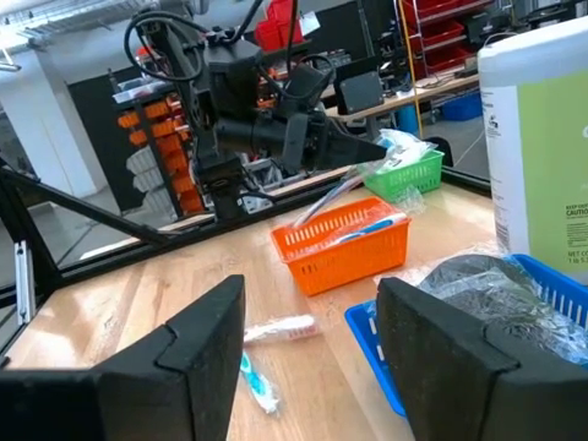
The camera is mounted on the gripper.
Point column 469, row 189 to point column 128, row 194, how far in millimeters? 3334 mm
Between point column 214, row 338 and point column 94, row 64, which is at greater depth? point column 94, row 64
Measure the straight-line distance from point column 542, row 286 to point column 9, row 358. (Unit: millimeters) 619 mm
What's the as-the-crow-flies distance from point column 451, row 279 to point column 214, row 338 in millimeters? 271 mm
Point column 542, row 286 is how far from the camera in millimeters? 301 mm
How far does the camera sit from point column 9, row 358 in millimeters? 508 mm
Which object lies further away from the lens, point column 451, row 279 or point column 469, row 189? point column 469, row 189
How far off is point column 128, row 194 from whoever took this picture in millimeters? 3459 mm
